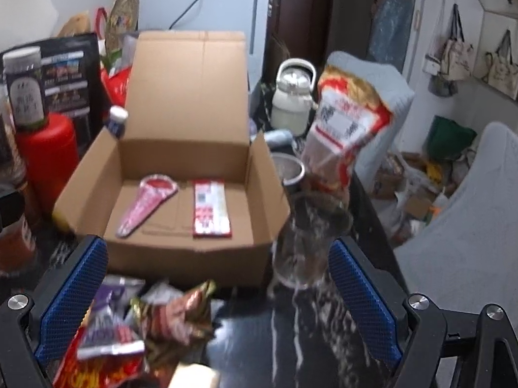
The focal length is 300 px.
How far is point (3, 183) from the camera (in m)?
0.349
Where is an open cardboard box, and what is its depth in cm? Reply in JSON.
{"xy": [175, 258], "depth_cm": 33.1}
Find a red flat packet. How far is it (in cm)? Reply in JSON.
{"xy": [210, 209], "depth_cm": 48.8}
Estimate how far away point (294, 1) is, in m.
3.520
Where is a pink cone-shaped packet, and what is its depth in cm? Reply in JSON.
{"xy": [146, 205], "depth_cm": 48.8}
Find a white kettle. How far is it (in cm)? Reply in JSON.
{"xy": [290, 99], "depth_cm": 71.4}
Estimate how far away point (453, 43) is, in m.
1.490
